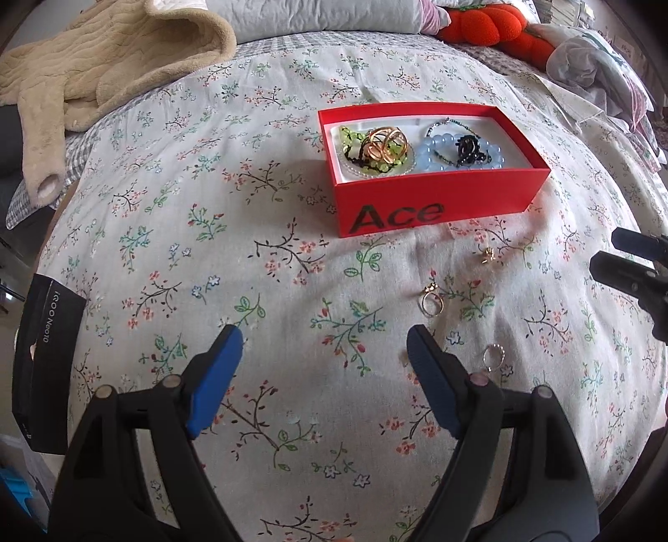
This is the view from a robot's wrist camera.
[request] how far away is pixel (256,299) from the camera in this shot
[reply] 0.165 m
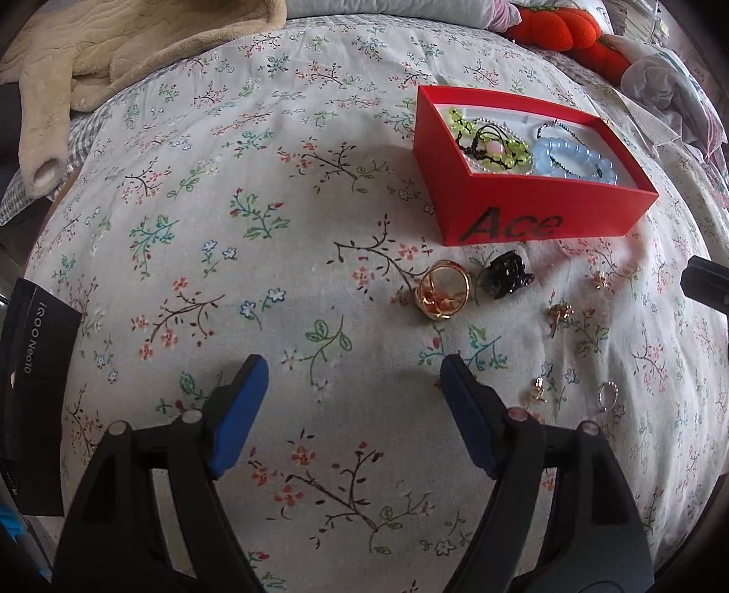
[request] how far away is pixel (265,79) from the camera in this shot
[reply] 0.279 m
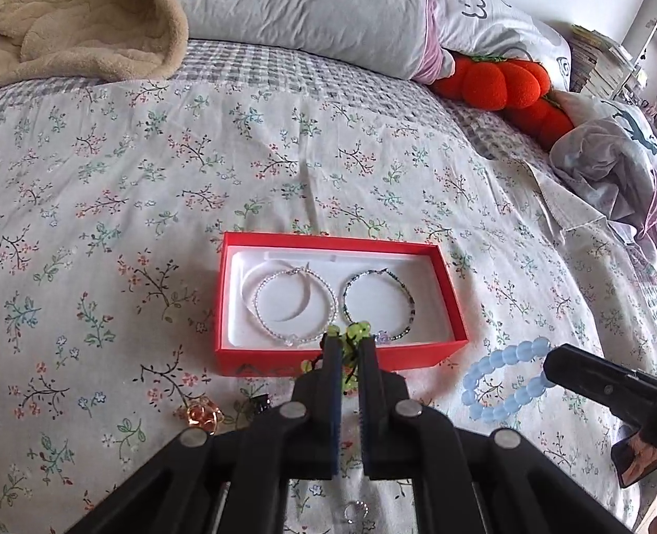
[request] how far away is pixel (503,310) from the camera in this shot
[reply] 0.324 m
